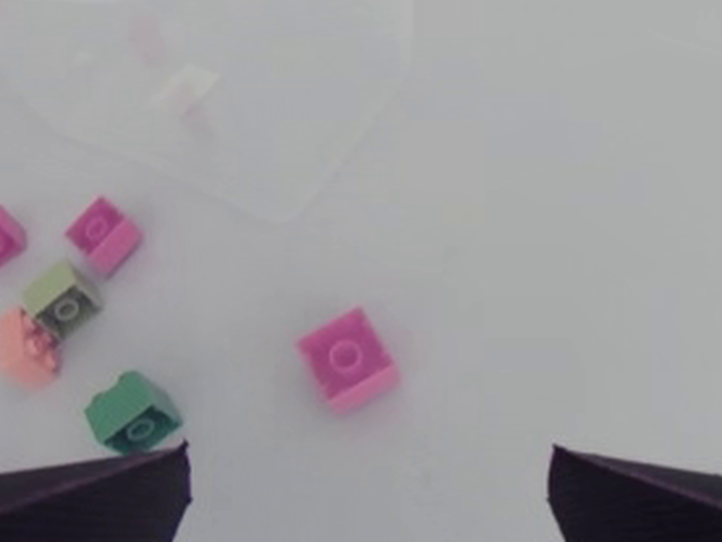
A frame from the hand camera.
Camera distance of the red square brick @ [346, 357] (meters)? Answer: 0.243 m, roughly.
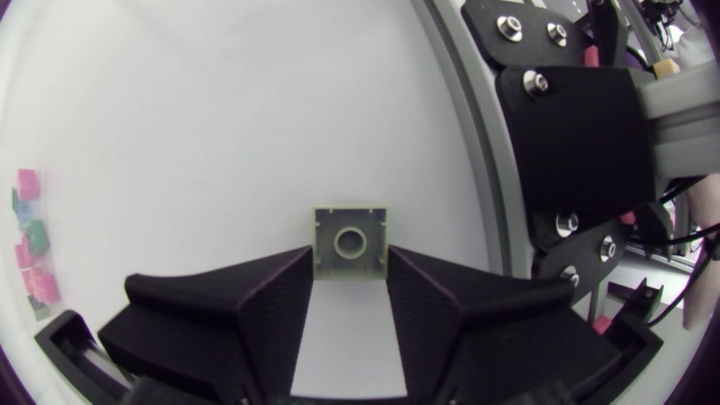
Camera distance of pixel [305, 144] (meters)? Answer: 0.125 m, roughly.
